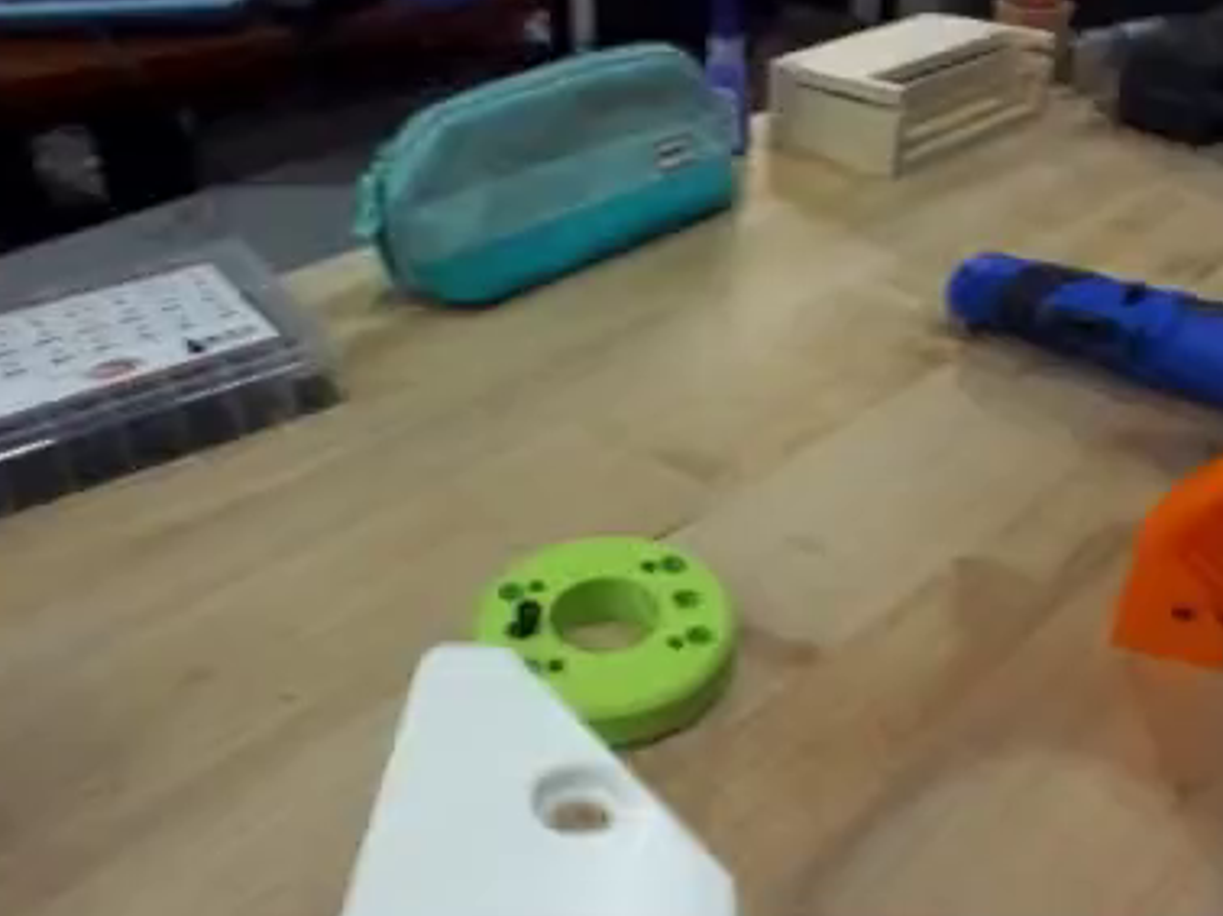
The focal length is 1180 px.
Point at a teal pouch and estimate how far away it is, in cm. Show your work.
Location: (571, 160)
Opposite edges: (512, 80), (586, 263)
Apparent span = sqrt((586 - 512)^2 + (263 - 80)^2) = 197 px
True span ≈ 10.2 cm
Distance from the camera = focal length * true span / apparent span = 1180 * 10.2 / 197 = 61.1 cm
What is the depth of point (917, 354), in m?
0.59
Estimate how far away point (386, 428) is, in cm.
53.2
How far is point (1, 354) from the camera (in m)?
0.51
